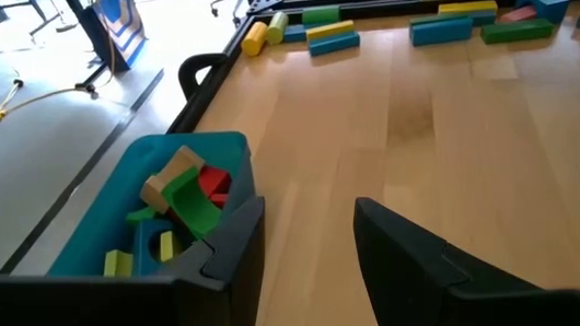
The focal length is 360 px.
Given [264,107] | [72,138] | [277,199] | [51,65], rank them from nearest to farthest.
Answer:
[277,199]
[264,107]
[72,138]
[51,65]

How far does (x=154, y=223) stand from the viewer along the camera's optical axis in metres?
0.308

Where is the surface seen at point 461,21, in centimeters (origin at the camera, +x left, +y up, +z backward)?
(-22.9, 19.0, -48.2)

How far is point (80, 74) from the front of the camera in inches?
108.53

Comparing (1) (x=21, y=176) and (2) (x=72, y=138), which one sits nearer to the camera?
(1) (x=21, y=176)

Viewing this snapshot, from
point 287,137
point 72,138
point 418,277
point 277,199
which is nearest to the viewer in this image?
point 418,277

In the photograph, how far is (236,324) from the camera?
0.068 m

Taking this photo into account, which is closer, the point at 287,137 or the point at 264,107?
the point at 287,137

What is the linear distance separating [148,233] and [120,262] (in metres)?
0.032

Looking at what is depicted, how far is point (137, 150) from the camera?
0.349 meters

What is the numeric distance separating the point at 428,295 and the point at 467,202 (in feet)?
0.910

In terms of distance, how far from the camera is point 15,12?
3.608 m

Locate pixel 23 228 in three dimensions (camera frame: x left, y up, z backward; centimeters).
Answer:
(129.3, -31.6, -163.5)

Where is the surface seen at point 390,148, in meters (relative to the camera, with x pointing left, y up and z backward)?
(-0.103, 0.016, -0.374)

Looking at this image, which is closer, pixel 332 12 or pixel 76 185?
pixel 332 12

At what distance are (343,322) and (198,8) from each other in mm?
3642

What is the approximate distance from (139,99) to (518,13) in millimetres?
2288

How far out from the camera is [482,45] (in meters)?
0.475

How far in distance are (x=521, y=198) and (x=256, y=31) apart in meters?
0.437

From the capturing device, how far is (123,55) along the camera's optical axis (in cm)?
269.2

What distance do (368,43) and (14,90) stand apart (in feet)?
10.935

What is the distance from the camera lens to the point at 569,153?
33.1 centimetres

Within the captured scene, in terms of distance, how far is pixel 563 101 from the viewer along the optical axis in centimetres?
37.9
